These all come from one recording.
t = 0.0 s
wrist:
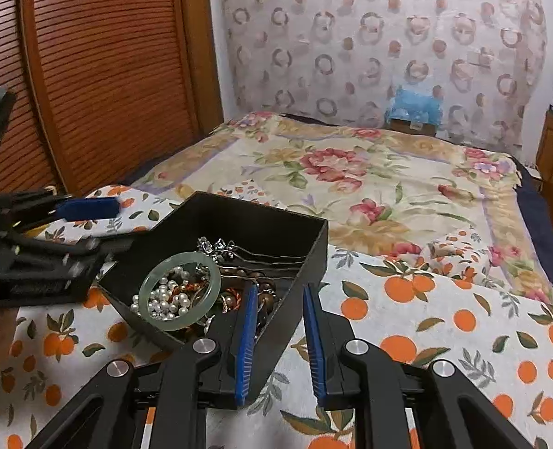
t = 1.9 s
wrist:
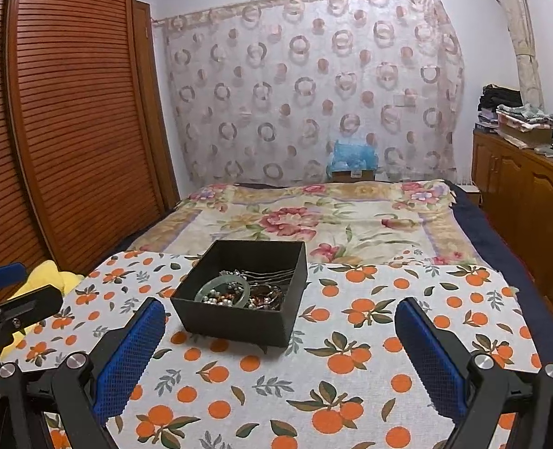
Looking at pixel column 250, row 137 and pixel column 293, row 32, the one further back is pixel column 250, row 137.
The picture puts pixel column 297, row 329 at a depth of 30.5 centimeters.
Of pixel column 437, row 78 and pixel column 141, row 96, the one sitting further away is pixel column 437, row 78.
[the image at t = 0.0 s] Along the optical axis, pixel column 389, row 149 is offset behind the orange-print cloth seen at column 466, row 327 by 92.5 centimeters.
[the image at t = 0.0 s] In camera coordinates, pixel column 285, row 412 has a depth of 15.2 centimeters.
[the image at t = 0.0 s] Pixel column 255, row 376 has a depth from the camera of 14.6 centimeters.
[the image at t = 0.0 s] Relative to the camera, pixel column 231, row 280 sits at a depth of 22.6 centimeters.
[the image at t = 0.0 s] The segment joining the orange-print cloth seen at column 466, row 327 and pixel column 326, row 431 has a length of 13.4 centimeters.
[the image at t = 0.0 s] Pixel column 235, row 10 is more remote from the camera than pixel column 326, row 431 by 156.4 centimeters.
